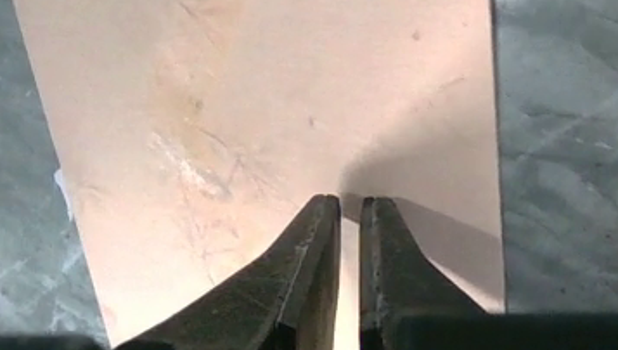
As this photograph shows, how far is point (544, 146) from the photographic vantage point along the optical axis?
130 millimetres

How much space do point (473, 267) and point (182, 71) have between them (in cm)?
7.3

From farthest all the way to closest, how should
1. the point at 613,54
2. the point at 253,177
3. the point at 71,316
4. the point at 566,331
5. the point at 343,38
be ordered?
the point at 71,316
the point at 253,177
the point at 343,38
the point at 613,54
the point at 566,331

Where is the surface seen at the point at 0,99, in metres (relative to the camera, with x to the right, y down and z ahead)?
(-0.077, -0.019, 0.196)

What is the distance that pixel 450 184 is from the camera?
0.142 m

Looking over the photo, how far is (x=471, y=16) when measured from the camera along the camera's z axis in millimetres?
123

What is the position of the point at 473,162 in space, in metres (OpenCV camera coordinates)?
(0.031, -0.002, 0.137)

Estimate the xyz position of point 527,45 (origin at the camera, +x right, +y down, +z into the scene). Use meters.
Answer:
(0.037, -0.022, 0.122)

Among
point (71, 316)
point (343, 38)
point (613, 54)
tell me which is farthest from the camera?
point (71, 316)

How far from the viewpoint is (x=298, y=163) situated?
0.516ft

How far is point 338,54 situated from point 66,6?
6.7 centimetres

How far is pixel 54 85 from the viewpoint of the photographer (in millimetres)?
183

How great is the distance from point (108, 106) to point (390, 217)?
0.081m

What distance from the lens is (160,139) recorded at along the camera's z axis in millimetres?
174

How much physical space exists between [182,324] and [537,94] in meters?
0.072

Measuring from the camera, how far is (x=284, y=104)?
152 millimetres

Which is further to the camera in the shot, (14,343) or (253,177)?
(253,177)

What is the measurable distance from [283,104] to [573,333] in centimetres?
12.1

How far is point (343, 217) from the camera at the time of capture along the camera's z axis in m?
0.157

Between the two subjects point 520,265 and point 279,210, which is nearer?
point 520,265

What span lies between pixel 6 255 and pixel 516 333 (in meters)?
0.218

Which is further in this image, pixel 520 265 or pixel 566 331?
pixel 520 265

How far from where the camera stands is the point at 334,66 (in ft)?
0.464
